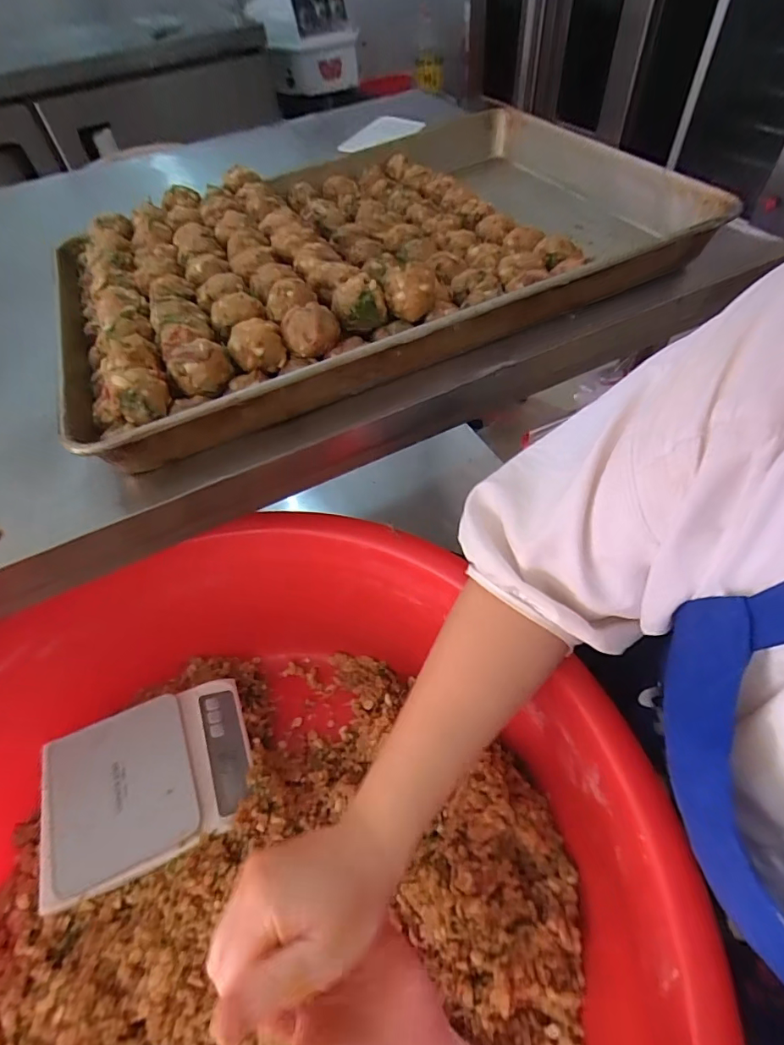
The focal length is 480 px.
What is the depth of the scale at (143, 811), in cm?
46.9
